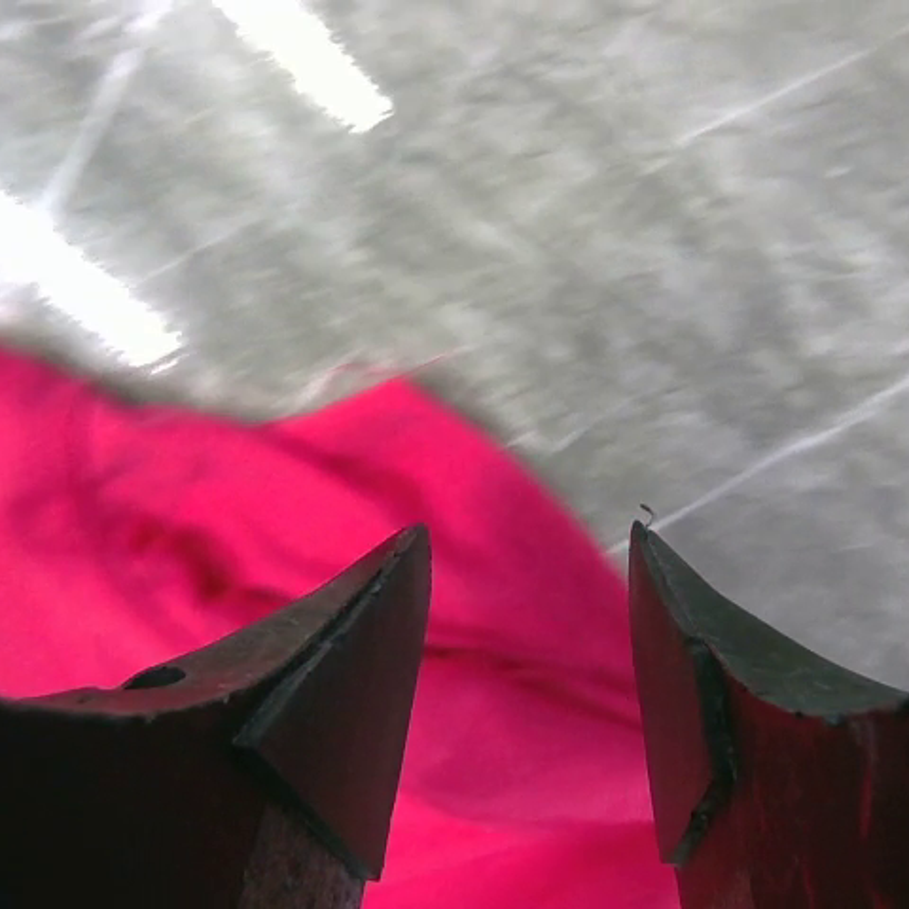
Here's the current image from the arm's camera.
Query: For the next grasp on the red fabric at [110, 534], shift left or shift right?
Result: Left, no doubt.
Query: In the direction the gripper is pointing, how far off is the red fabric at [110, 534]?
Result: 1.0 centimetres.
